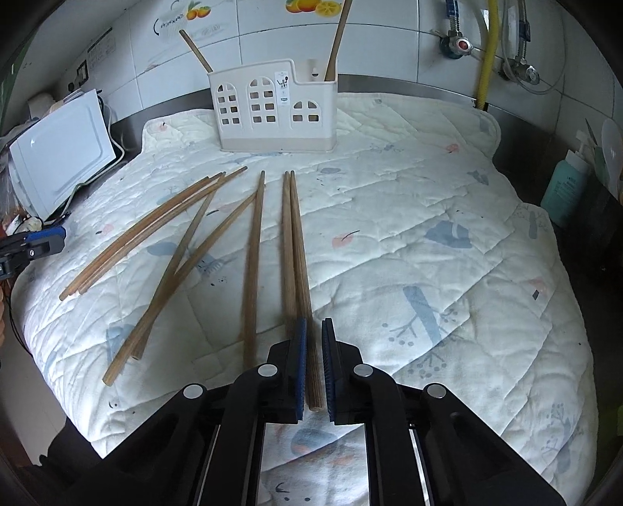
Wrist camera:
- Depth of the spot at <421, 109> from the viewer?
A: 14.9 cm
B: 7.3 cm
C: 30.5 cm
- C
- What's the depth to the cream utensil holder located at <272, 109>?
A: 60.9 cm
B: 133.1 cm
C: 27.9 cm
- C
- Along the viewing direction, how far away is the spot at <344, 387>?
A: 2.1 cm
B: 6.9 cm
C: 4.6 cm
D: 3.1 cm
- B
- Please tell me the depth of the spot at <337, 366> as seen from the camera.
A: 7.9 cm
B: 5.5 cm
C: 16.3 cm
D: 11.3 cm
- A
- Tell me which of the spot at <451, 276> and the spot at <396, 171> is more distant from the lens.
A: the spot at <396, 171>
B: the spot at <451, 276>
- A
